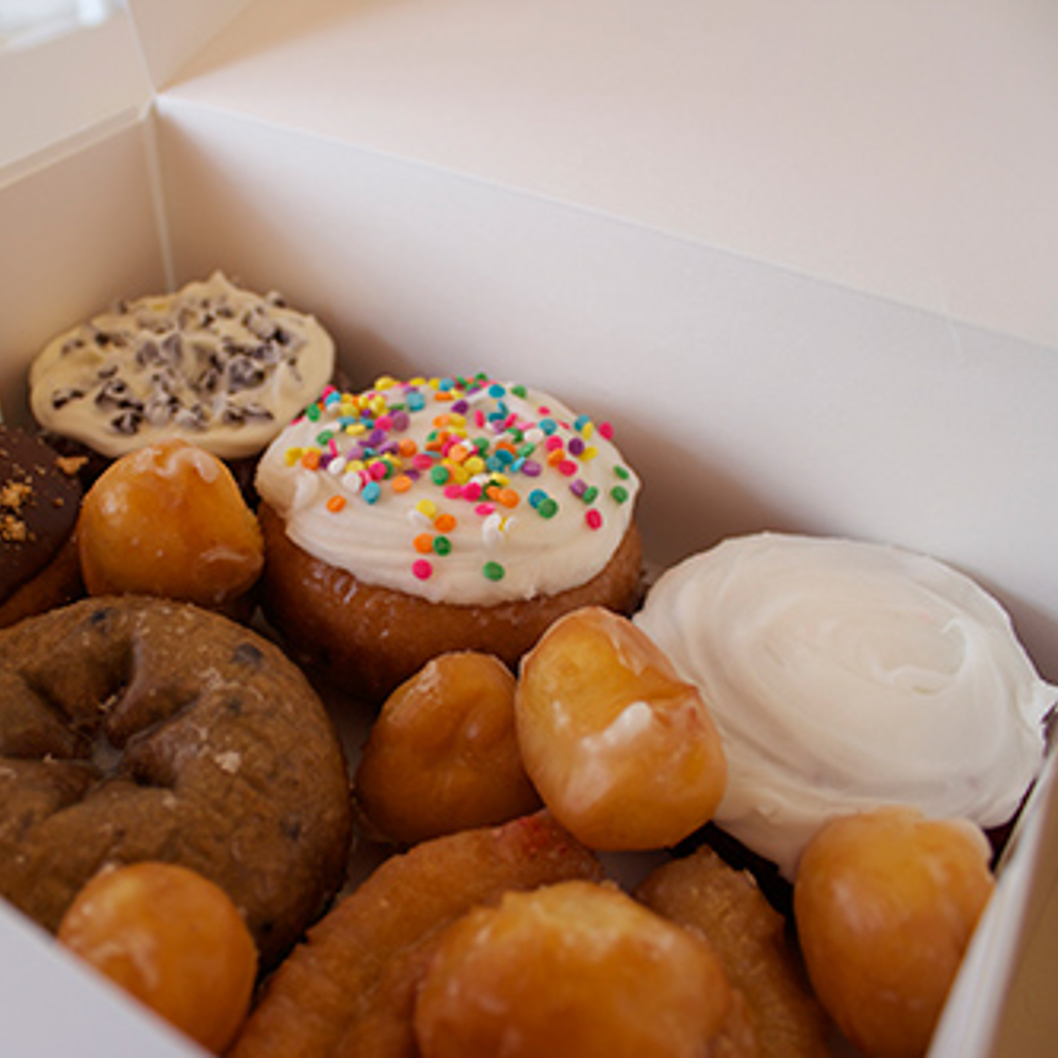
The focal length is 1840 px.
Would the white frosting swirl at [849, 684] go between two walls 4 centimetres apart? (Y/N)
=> N
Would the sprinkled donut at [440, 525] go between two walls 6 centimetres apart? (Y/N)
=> N
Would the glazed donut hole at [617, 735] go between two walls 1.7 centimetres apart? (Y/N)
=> N
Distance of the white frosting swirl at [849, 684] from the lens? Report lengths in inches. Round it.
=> Roughly 14 inches.
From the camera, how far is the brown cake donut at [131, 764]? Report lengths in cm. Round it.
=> I'd estimate 34 centimetres.
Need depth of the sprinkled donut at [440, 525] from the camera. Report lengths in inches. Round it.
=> The sprinkled donut at [440, 525] sits about 15 inches away.
